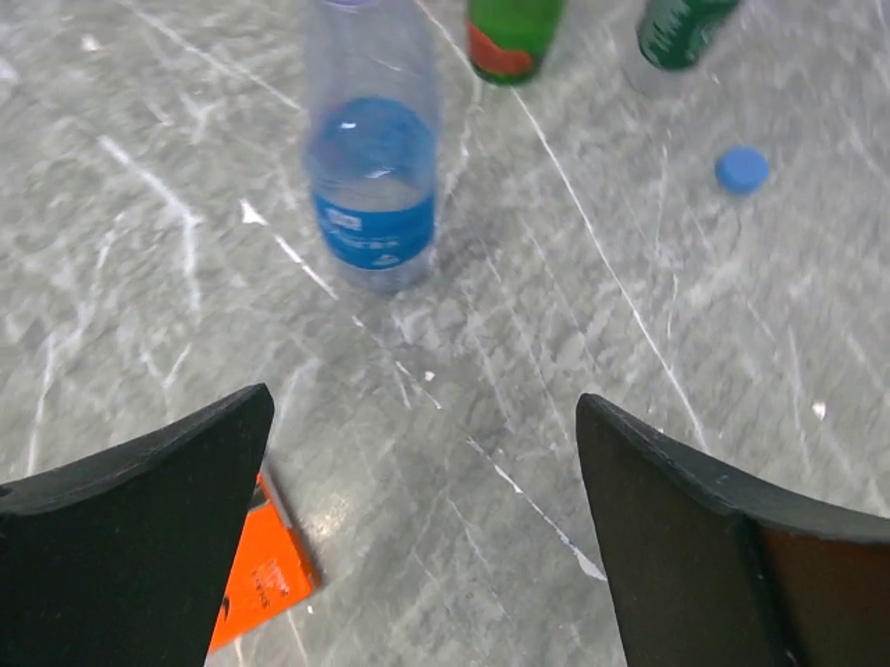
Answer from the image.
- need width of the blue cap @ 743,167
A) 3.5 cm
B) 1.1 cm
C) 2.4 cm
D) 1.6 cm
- A
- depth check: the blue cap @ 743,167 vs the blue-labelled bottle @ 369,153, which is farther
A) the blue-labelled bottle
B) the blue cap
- B
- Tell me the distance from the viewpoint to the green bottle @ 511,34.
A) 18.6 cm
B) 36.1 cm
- B
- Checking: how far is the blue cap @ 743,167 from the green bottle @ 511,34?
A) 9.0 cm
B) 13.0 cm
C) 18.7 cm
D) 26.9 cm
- C
